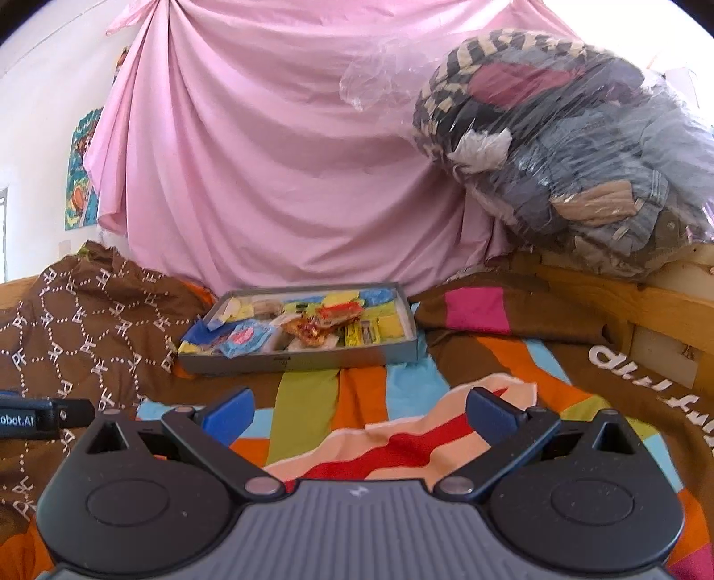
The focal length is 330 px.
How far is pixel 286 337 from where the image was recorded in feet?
1.584

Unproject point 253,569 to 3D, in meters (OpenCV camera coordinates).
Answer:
(-0.015, 0.038, 0.035)

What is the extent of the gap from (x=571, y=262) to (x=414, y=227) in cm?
31.9

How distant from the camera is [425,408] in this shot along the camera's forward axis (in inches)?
14.25

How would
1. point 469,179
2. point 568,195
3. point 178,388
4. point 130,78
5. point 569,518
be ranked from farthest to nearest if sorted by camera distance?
point 130,78 → point 469,179 → point 178,388 → point 568,195 → point 569,518

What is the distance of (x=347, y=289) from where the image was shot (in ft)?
2.154

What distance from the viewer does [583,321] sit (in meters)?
0.369

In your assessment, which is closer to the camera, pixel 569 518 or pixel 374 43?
pixel 569 518

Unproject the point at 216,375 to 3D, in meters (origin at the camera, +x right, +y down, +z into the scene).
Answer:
(-0.212, 0.097, 0.449)

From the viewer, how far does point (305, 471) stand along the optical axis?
310mm

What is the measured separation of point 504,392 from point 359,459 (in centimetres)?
16.2

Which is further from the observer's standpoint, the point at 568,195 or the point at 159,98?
the point at 159,98

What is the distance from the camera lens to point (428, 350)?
449mm

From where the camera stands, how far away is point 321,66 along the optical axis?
1.902 ft

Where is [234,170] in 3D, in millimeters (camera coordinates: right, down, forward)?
(-267, -296, 624)

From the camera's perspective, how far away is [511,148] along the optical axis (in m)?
0.387

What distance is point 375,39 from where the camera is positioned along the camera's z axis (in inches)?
21.45

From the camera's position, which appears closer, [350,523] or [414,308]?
[350,523]

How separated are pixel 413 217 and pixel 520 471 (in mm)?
642

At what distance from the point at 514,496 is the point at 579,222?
42.3 centimetres

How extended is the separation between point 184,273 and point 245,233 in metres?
0.162

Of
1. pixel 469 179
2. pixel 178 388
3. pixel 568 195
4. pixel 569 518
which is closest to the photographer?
pixel 569 518

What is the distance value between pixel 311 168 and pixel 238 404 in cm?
63.3
